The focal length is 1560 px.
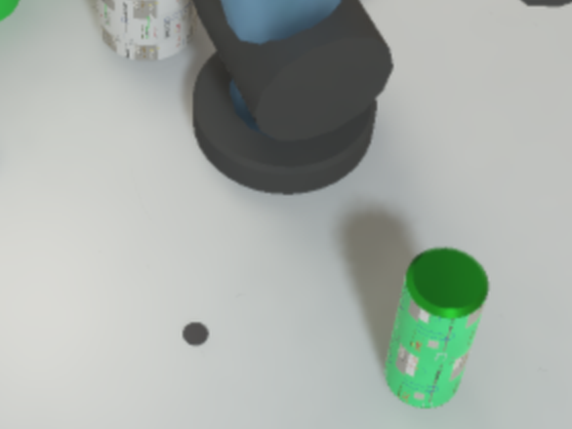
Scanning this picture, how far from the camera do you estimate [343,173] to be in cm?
120.0

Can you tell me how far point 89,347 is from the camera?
1116 millimetres

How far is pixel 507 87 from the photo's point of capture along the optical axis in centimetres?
127.0

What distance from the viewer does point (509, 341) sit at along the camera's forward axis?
114.0 centimetres

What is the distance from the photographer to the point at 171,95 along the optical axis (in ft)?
4.089

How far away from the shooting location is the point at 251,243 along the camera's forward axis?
1173mm

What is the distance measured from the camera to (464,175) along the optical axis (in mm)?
1219

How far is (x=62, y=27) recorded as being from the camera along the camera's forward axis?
1.280 m

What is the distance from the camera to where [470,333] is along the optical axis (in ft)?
3.373
